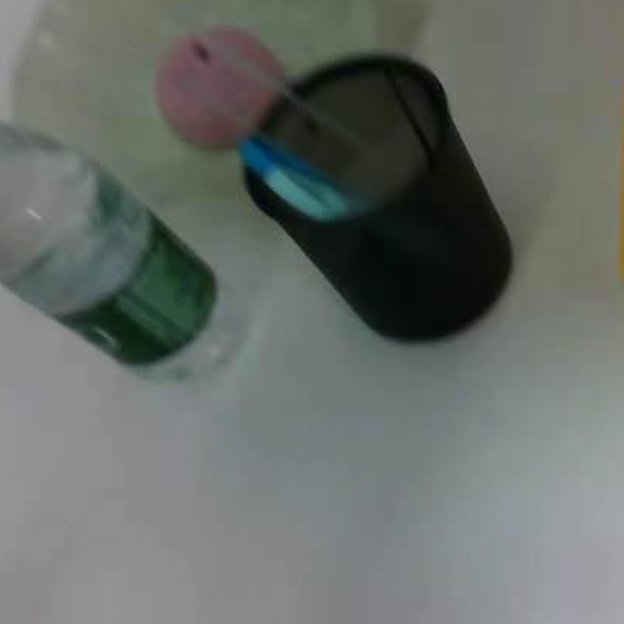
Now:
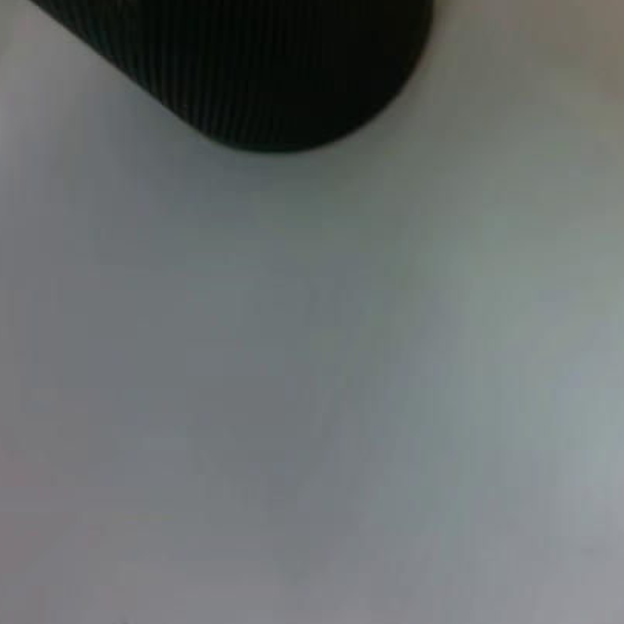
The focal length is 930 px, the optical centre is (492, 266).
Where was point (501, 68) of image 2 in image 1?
[551, 292]
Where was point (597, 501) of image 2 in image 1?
[606, 532]
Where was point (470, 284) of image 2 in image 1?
[533, 411]
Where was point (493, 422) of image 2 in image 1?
[546, 489]
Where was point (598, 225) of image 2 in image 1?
[606, 377]
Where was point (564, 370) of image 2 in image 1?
[587, 458]
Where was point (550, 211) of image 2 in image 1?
[579, 370]
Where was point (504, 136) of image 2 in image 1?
[552, 329]
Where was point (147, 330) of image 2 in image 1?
[345, 443]
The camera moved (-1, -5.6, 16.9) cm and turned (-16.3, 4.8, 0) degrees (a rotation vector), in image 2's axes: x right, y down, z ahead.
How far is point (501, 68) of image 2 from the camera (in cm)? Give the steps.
In image 1: (551, 292)
Lens distortion: small
With the camera's turn undone = (551, 292) rotated by (16.3, -4.8, 0) degrees = (473, 22)
Parallax in y = 22 - 68 = -46 px
Pixels from centre = 22 - 266 = -244 px
Depth = (focal length × move down - pixels from centre × move ahead) / parallax = (930 × (-5.6) - (-244) × 16.9) / (-46) = (-5208 - (-4123.6)) / (-46) = -1084.4 / (-46) = 23.6 cm
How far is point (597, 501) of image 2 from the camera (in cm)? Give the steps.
In image 1: (606, 532)
Lens distortion: small
With the camera's turn undone = (606, 532) rotated by (16.3, -4.8, 0) degrees = (524, 260)
Parallax in y = 260 - 501 = -241 px
Pixels from centre = 260 - 266 = -6 px
Depth = (focal length × move down - pixels from centre × move ahead) / parallax = (930 × (-5.6) - (-6) × 16.9) / (-241) = (-5208 - (-101.4)) / (-241) = -5106.6 / (-241) = 21.2 cm
